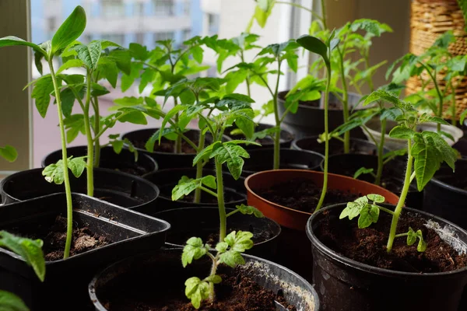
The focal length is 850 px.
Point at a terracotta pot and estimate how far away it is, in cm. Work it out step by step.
Position in the image: (314, 176)
Opposite edges: (247, 196), (395, 194)
Size in the image = sqrt((395 - 247)**2 + (196 - 194)**2) = 148 px
Physical size ~ 12.2 cm
Depth = focal length * physical size / size in the image = 850 * 12.2 / 148 = 70.1 cm
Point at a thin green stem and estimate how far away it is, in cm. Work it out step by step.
Position in the image: (64, 163)
Opposite edges: (51, 57), (68, 255)
Size in the image = sqrt((68 - 51)**2 + (255 - 57)**2) = 199 px
Physical size ~ 12.4 cm
Depth = focal length * physical size / size in the image = 850 * 12.4 / 199 = 53.0 cm
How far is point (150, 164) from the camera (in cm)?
73.9
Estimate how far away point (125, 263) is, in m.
0.523
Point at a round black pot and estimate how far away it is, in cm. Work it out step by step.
Position in the image: (210, 228)
Opposite edges: (154, 215), (277, 235)
Size in the image = sqrt((277 - 154)**2 + (235 - 215)**2) = 125 px
Physical size ~ 9.3 cm
Depth = focal length * physical size / size in the image = 850 * 9.3 / 125 = 63.2 cm
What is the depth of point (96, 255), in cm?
50.7
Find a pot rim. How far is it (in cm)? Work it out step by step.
Position in the image: (298, 170)
Opposite edges: (247, 189), (395, 193)
Size in the image = sqrt((395 - 247)**2 + (193 - 189)**2) = 148 px
Physical size ~ 12.0 cm
Depth = focal length * physical size / size in the image = 850 * 12.0 / 148 = 68.9 cm
